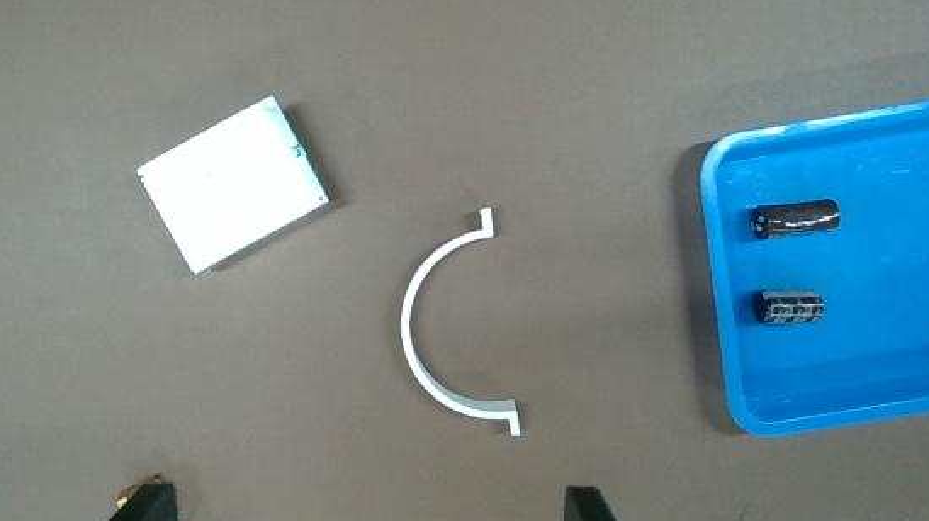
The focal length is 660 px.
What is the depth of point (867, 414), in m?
0.562
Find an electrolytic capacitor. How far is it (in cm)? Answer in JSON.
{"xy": [810, 216], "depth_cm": 55.0}
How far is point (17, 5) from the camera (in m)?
0.569
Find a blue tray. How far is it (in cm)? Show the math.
Pixel: (868, 364)
Edge pixels: (821, 120), (859, 421)
Span in pixels = sqrt((859 - 821)^2 + (421 - 120)^2) = 303 px
Real span: about 26.0 cm
Distance = focal length * real span / span in pixels = 660 * 26.0 / 303 = 56.6 cm
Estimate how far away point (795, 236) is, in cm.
57.8
